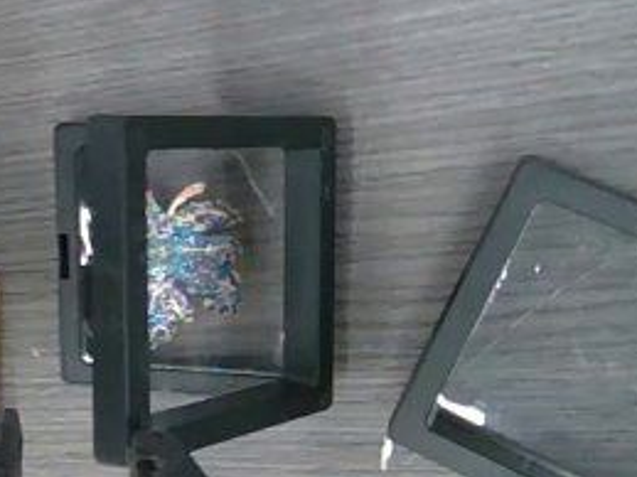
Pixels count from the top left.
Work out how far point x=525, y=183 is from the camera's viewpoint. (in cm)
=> 23.8 centimetres
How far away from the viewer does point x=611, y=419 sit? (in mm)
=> 259 millimetres
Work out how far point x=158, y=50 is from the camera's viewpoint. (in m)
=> 0.274 metres
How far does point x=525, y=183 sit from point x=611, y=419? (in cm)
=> 6.1 centimetres
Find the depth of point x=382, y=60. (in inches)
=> 10.4 inches
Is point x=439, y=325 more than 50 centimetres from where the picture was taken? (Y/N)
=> N
